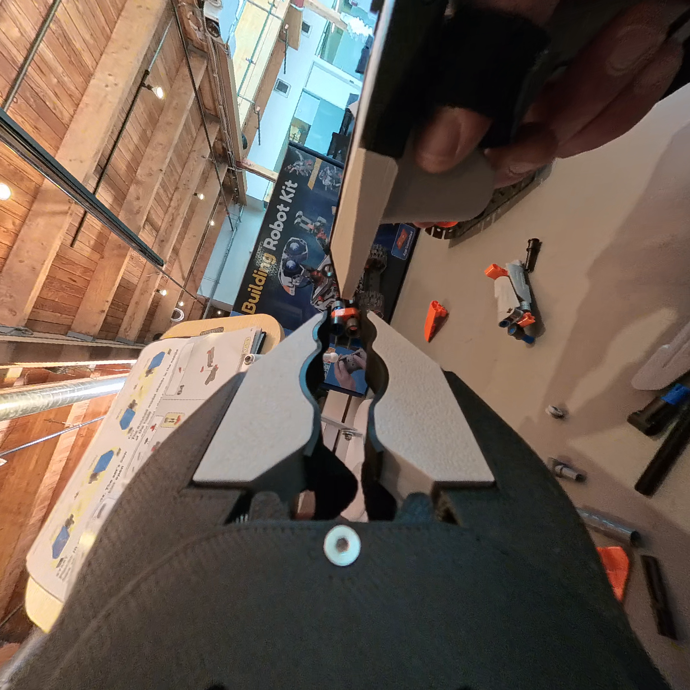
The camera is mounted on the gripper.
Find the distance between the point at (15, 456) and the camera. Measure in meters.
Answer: 3.538 m
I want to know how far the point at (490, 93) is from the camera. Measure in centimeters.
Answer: 8.5 cm
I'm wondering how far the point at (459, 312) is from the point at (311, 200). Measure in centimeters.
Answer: 27.7 cm
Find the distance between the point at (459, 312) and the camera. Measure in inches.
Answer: 11.2 in
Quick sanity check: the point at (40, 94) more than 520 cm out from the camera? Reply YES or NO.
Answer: NO
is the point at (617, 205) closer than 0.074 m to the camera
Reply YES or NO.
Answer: NO
